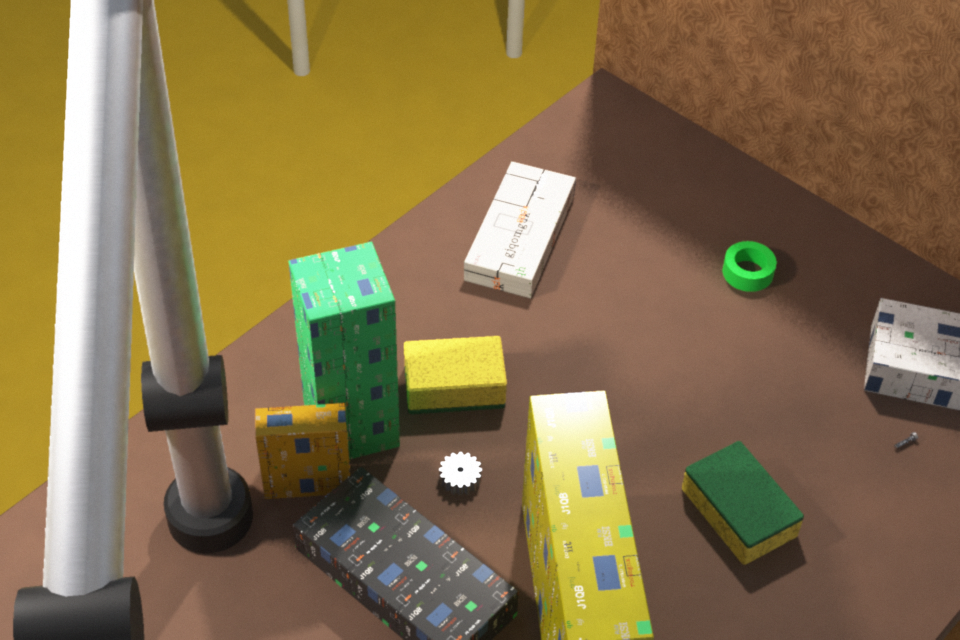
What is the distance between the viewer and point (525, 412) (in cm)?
143.6

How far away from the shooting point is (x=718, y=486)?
4.423ft

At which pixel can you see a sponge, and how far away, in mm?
[455,375], 1415 mm

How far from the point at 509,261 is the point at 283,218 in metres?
1.067

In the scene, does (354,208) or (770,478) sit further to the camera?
(354,208)

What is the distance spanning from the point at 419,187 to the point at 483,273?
3.521 feet

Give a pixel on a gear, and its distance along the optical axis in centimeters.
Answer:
(460, 474), 137.3 centimeters

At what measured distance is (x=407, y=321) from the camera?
1.504 metres

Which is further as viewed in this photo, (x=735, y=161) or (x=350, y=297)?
(x=735, y=161)

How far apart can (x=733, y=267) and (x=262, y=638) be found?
23.08 inches

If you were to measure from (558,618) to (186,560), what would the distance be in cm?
35.1

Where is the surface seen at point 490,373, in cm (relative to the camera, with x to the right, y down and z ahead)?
(1.0, 4.9, 141.7)

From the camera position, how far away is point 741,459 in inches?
53.82

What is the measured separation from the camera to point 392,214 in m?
2.534

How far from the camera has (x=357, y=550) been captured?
1.290 meters

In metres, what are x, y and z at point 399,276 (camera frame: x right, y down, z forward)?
(-0.079, -0.043, 1.541)

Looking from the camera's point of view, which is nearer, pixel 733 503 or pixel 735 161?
pixel 733 503

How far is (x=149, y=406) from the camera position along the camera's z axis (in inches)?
46.77

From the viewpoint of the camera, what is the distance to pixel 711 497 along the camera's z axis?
1.340 m
